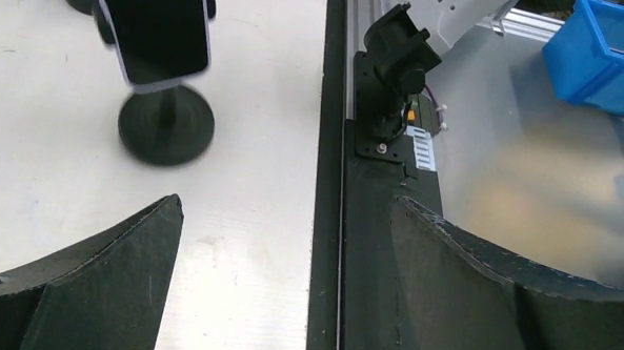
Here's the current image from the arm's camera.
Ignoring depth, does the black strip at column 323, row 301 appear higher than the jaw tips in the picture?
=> No.
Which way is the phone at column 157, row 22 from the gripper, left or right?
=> Left, judging by the image.
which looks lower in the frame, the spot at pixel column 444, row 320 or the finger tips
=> In the frame, the spot at pixel column 444, row 320 appears lower than the finger tips.
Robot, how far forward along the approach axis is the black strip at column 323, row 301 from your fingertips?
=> I'd say 8.0 cm.
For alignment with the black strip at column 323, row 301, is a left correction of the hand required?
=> No
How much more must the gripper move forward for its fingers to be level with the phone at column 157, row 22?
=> 19.1 cm ahead.
